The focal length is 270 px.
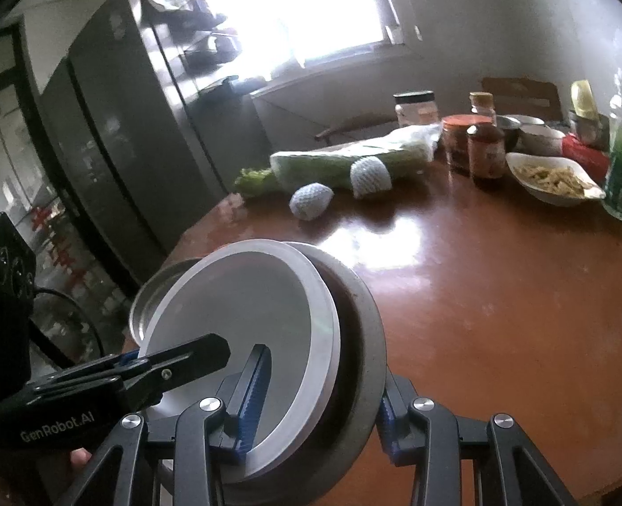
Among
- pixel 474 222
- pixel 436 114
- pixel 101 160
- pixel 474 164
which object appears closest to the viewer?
pixel 474 222

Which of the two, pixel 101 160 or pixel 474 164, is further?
pixel 101 160

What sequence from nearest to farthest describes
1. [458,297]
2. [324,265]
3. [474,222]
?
[324,265] < [458,297] < [474,222]

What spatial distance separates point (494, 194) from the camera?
345 mm

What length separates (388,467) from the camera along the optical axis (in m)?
0.135

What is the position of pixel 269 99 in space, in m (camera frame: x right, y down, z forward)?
(-0.226, -0.838, 1.309)

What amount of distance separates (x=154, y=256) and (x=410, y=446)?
4.941 ft

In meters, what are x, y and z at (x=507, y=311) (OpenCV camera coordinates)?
(0.177, 0.048, 0.196)

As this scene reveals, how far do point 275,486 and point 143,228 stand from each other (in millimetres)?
1396

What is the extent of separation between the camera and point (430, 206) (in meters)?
0.365

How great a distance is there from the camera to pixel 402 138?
41.6 cm

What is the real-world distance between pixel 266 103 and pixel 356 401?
1.540 metres

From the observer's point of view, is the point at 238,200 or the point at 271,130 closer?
the point at 238,200

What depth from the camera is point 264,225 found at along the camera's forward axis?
47.5 cm

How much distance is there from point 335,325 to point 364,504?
0.468ft

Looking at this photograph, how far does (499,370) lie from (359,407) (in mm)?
159

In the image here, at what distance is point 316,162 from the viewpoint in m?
0.458

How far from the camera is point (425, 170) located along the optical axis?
0.467 metres

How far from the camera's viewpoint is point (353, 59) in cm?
111.8

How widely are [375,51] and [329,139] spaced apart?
0.543 m

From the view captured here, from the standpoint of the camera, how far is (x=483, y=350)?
17.9cm

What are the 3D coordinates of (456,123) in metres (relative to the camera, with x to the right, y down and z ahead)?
(0.239, -0.223, 0.375)

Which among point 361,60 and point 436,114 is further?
point 361,60
